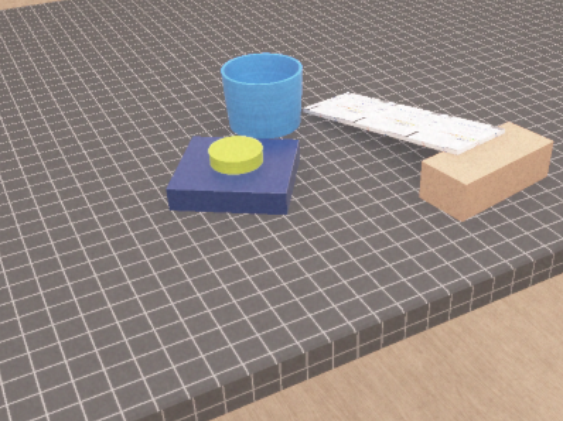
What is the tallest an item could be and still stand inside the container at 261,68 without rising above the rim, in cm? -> 5cm
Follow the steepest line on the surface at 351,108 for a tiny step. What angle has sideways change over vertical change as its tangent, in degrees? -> 80°
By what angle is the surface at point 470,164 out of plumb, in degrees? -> 90°
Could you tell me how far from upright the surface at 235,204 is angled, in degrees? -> 0°
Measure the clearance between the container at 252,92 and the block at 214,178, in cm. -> 4cm
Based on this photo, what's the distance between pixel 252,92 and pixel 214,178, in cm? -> 12cm
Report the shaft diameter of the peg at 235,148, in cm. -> 5cm
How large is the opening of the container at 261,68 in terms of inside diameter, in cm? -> 7cm
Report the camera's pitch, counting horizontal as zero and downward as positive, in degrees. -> 34°
